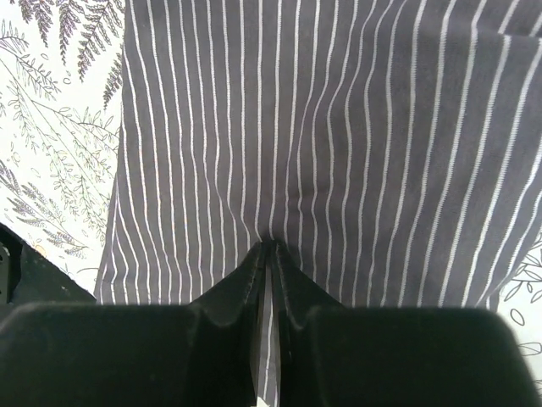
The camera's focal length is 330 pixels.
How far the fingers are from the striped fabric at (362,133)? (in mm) 63 mm
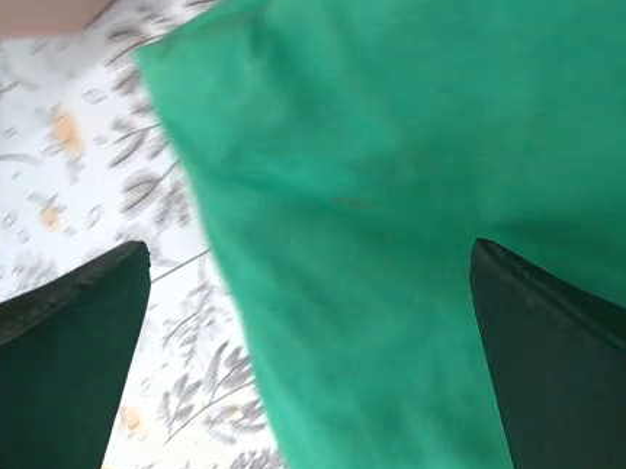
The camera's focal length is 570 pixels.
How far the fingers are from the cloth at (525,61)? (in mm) 70 mm
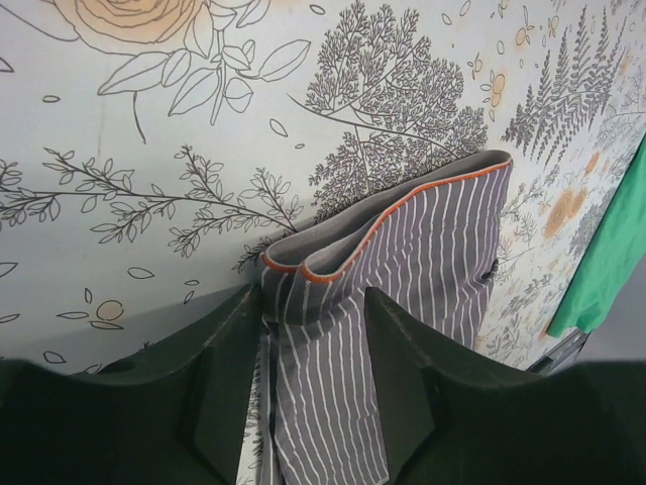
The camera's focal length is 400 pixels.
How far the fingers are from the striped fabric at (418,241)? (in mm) 68 mm
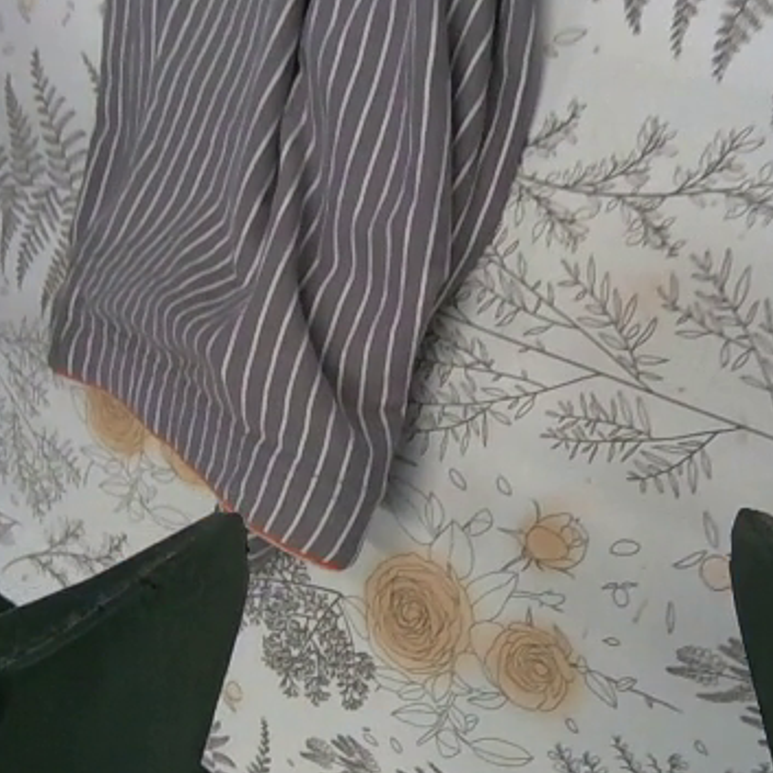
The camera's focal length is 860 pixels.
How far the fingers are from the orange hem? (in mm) 219 mm
